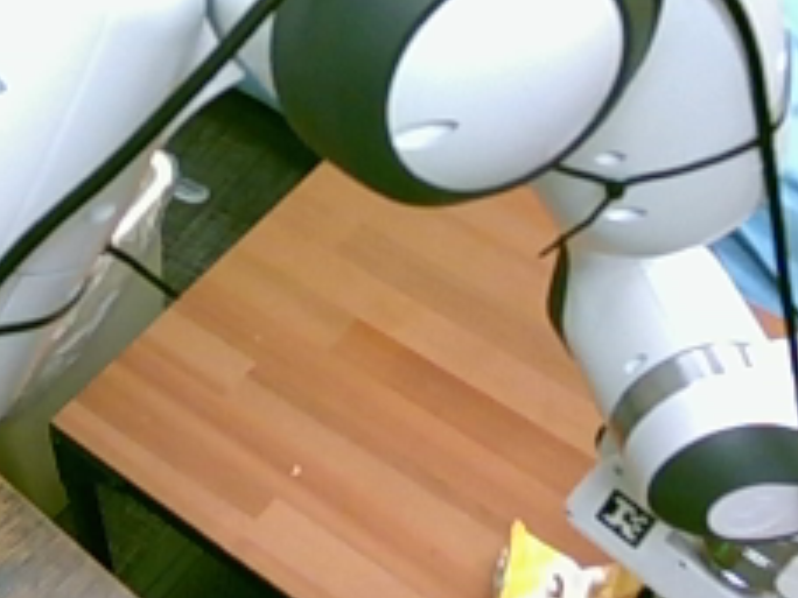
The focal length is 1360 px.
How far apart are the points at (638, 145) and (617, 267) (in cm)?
25.4
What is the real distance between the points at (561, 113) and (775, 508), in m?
0.378
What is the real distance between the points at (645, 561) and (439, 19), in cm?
58.7
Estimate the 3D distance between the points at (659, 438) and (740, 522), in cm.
5.7
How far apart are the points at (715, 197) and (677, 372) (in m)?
0.197
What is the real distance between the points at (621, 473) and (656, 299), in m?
0.161
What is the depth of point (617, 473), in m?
0.813
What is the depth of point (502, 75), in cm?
34.3
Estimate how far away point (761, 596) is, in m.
0.777
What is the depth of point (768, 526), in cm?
66.4
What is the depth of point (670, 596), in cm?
81.9
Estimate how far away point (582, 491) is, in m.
0.837
